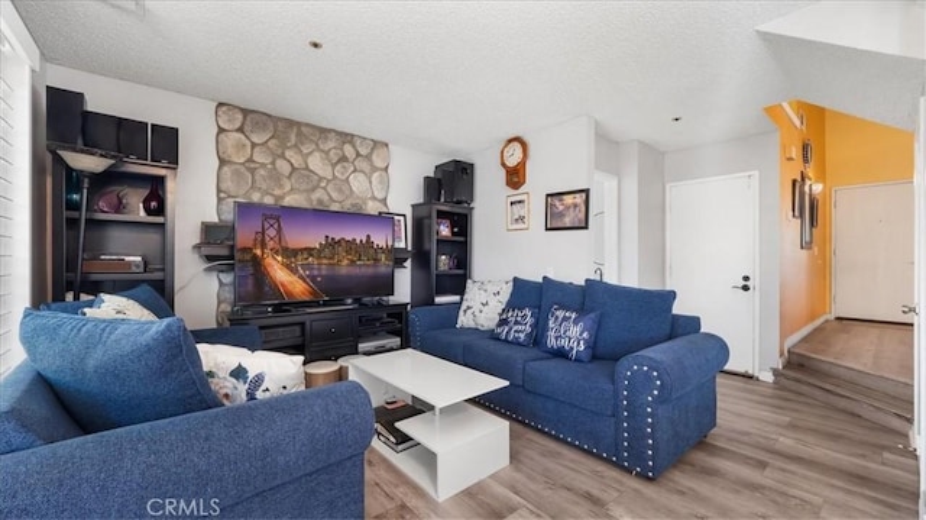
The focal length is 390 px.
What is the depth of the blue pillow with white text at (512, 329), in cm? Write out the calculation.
Edges: (492, 330), (535, 329)
Physical size ≈ 32.2 cm
Size in pixels = sqrt((535 - 492)^2 + (330 - 329)^2) = 43 px
Distance from the camera = focal length * physical size / size in pixels = 390 * 32.2 / 43 = 292.0 cm
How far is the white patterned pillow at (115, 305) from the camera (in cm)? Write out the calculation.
Edges: (81, 312), (155, 315)
Physical size ≈ 30.6 cm
Size in pixels = sqrt((155 - 81)^2 + (315 - 312)^2) = 74 px
Distance from the camera = focal length * physical size / size in pixels = 390 * 30.6 / 74 = 161.3 cm
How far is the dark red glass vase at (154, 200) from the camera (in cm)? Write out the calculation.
Edges: (153, 179), (153, 216)
Physical size ≈ 25.9 cm
Size in pixels = 216 - 179 = 37 px
Distance from the camera = focal length * physical size / size in pixels = 390 * 25.9 / 37 = 273.0 cm
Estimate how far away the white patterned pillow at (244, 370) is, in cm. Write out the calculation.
Edges: (205, 373), (305, 380)
Physical size ≈ 32.1 cm
Size in pixels = sqrt((305 - 205)^2 + (380 - 373)^2) = 100 px
Distance from the camera = focal length * physical size / size in pixels = 390 * 32.1 / 100 = 125.2 cm
